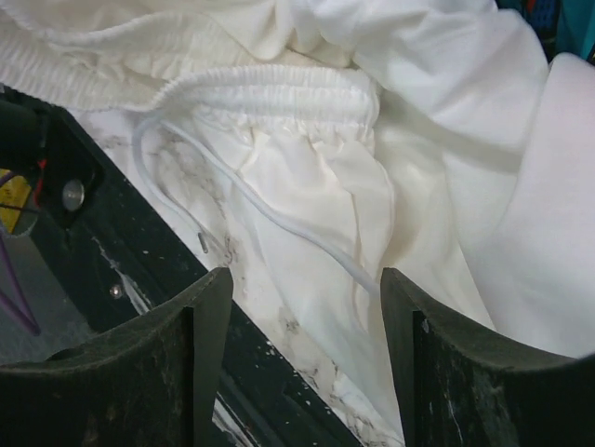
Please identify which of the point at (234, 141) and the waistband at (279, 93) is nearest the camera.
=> the waistband at (279, 93)
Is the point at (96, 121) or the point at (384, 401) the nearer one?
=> the point at (384, 401)
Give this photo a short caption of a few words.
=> Gripper over crumpled white fabric
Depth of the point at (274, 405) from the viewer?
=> 268 millimetres
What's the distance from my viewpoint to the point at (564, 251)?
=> 131 millimetres
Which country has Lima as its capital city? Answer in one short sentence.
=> Lima is the capital of Peru.
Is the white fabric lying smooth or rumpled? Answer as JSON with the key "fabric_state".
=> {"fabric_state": "rumpled"}
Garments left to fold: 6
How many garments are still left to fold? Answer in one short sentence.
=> There are 6 garments left to fold.
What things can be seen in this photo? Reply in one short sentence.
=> There is white fabric with a gathered elastic band, a pale cord-like strip, two dark gripper fingers and a dark edge with some wires at the left.
